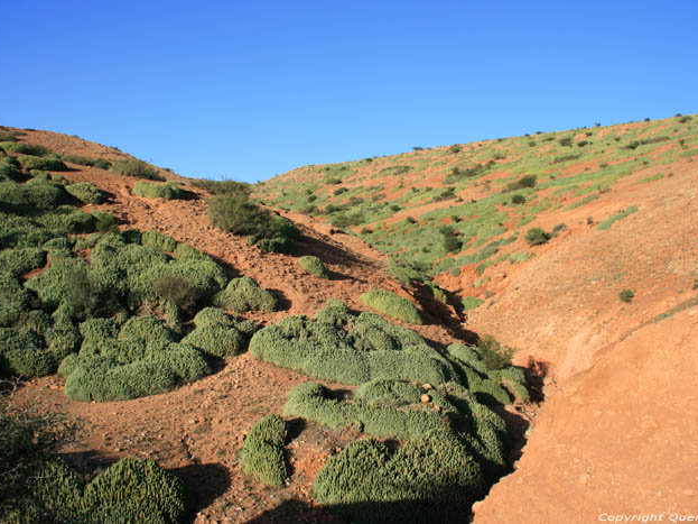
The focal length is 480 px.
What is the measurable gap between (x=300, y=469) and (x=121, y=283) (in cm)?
686

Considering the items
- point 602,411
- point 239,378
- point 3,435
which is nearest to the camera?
point 3,435

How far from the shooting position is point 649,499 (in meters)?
5.18

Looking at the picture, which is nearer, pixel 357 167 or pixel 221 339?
pixel 221 339

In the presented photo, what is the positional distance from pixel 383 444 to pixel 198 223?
35.2ft

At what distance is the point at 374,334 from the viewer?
10.7 meters

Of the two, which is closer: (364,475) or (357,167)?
(364,475)

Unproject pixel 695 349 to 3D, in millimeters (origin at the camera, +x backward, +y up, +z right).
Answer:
(-7239, -1304, 5163)

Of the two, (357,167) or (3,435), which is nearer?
(3,435)

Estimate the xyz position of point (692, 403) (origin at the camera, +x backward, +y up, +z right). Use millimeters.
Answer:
(-6366, -1853, 4512)

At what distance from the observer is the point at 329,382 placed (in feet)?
29.5

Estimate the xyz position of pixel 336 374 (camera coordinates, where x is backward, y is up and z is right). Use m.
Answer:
(-9.05, -2.12, -0.24)

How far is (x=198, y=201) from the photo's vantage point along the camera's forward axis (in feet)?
56.5

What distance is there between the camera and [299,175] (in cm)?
7355

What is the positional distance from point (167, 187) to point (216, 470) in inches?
494

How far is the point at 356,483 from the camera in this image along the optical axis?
578 centimetres

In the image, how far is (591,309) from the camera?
43.3 feet

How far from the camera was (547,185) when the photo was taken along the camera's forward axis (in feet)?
94.9

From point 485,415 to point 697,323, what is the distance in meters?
3.65

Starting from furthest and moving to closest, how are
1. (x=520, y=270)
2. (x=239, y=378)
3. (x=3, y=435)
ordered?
1. (x=520, y=270)
2. (x=239, y=378)
3. (x=3, y=435)

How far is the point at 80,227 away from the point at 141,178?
6.66m

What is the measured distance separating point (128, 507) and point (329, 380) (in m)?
4.42

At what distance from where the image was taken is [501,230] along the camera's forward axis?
2385 cm
